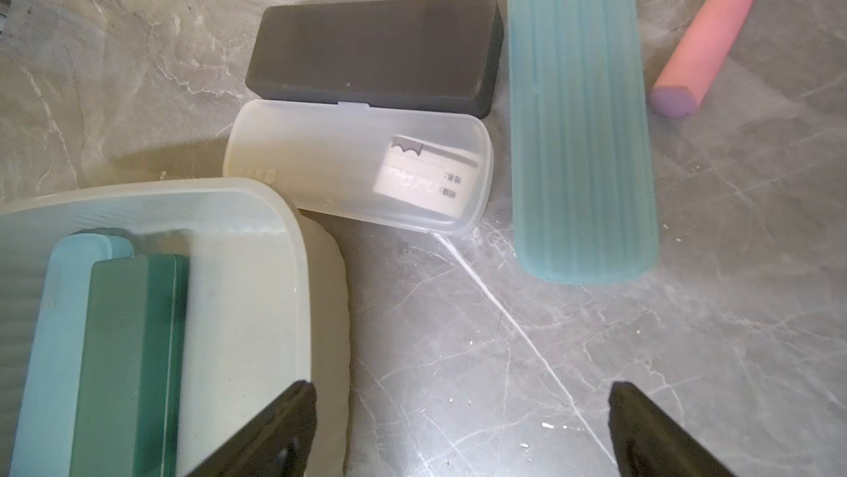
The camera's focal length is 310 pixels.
whats the distance to the pale blue ribbed pencil case at 585,222 from the gripper fingers
130 mm
whats the distance to the black case at 411,53 from the gripper fingers
209 mm
